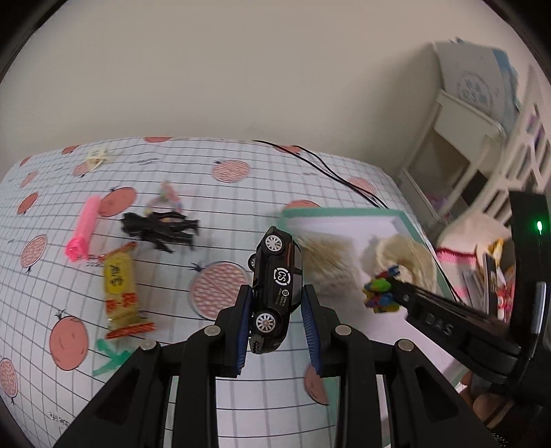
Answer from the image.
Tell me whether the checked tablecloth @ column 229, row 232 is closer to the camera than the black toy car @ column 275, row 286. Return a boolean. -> False
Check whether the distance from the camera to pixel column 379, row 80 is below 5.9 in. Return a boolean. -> False
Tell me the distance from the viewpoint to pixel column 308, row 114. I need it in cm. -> 42.8 cm
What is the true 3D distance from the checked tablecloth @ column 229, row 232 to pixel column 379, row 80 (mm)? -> 476 mm
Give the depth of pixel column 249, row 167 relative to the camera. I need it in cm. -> 36.2 cm
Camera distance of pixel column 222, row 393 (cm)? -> 14.6 cm
